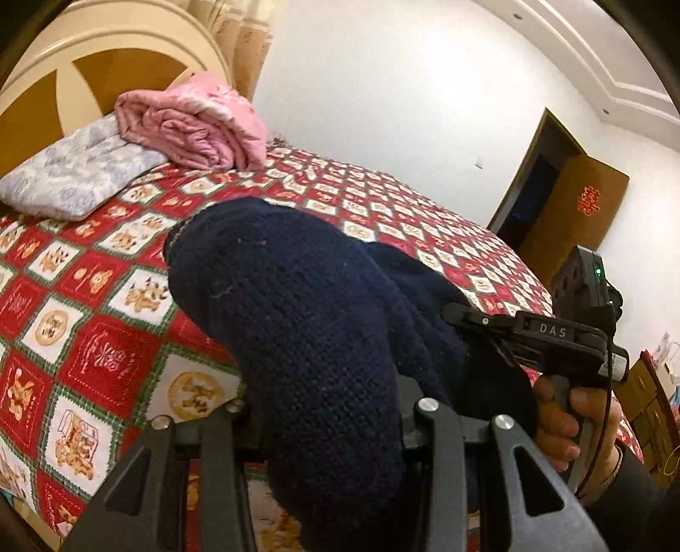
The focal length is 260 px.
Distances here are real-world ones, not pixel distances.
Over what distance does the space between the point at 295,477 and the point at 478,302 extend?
2.017 ft

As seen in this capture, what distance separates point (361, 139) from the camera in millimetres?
1822

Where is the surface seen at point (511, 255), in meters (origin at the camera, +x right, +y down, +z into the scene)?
(0.922, -0.176, 1.104)

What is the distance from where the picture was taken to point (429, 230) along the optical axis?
0.828 meters

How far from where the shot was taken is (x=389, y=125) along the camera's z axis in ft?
5.748

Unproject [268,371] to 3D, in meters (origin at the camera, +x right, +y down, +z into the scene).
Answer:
(-0.019, 0.024, 0.071)

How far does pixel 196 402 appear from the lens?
0.601 ft

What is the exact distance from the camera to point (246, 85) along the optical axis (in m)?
1.135

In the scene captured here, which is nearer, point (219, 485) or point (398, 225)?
point (219, 485)

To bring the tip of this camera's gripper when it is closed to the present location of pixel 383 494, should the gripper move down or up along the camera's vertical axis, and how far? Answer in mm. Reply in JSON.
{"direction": "down", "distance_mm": 23}

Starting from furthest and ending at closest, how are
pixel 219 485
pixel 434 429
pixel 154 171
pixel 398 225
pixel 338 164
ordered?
1. pixel 338 164
2. pixel 398 225
3. pixel 154 171
4. pixel 434 429
5. pixel 219 485

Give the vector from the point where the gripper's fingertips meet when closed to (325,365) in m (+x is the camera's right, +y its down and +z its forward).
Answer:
(-0.002, -0.014, -0.061)

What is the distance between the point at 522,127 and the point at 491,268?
211.6cm

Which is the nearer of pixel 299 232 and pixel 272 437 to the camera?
pixel 272 437

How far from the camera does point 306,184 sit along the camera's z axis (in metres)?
0.735

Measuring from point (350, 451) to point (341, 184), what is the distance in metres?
0.923

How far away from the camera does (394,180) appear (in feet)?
4.550

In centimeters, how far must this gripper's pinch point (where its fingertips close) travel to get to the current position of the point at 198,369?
14.9

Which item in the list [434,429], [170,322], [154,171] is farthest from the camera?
[154,171]

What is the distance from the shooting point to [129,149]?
44.9 cm

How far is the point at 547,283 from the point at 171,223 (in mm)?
3050

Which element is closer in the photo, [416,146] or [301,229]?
[301,229]

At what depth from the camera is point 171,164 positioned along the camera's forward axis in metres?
0.545

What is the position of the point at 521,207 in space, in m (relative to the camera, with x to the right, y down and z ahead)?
(3.183, -1.387, 3.381)

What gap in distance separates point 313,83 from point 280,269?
6.867ft

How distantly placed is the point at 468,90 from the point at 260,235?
249.2 centimetres

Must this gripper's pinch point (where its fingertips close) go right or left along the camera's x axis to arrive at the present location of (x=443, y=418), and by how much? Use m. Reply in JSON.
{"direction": "right", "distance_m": 0.035}
